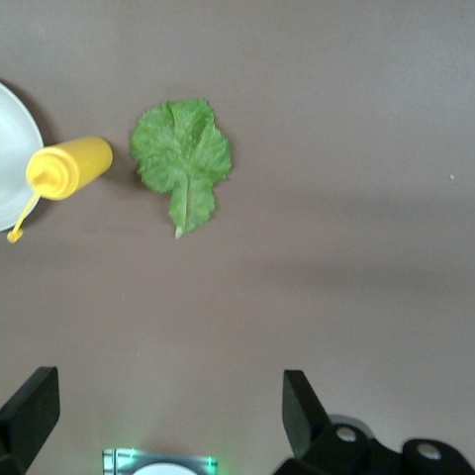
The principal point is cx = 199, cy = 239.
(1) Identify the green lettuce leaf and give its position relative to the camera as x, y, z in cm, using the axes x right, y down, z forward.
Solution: (-2.2, -10.3, 45.7)
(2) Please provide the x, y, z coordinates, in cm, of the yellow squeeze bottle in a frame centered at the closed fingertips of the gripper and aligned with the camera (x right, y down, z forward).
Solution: (-11.2, -12.2, 17.2)
